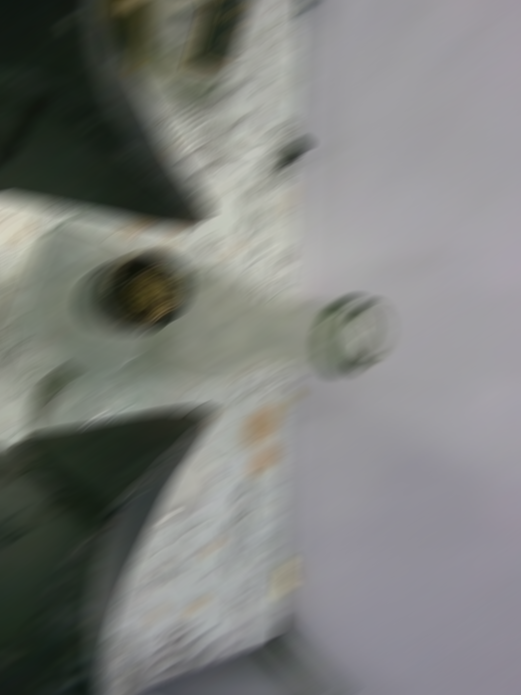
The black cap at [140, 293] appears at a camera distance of 165 mm.
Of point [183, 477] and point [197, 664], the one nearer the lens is point [183, 477].
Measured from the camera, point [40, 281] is 225 mm away.
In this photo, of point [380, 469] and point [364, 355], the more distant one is point [380, 469].
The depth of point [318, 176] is 538 mm.
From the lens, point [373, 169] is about 462 mm away.
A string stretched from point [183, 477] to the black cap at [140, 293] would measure 102 mm.
